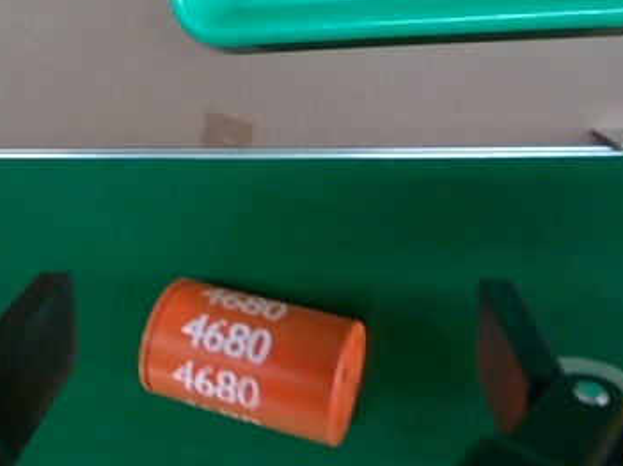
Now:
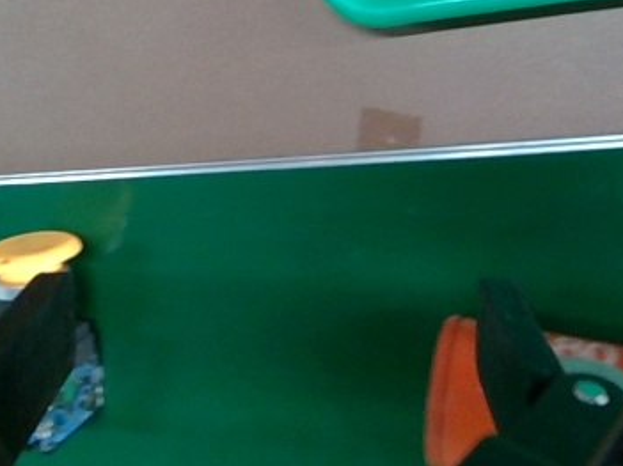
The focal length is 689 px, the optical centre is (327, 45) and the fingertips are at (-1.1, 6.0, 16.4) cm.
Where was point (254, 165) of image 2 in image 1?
[84, 154]
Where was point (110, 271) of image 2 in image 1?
out of view
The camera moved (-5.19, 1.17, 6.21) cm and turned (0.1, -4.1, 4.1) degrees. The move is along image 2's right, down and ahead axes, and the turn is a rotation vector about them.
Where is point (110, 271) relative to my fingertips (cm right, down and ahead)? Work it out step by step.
Match in image 1: out of view, so can't triangulate
Depth by eye ≈ 28.1 cm
Right of the camera = (x - centre x) × depth / focal length = (110 - 327) × 28.1 / 689 = -8.9 cm
Down from the camera = (y - centre y) × depth / focal length = (271 - 45) × 28.1 / 689 = 9.2 cm
Offset = (right, down, depth) - fingertips = (-8.9, 9.2, 28.1) - (-1.1, 6.0, 16.4) = (-7.8, 3.2, 11.7) cm
Would closing now pinch that exact spot? no
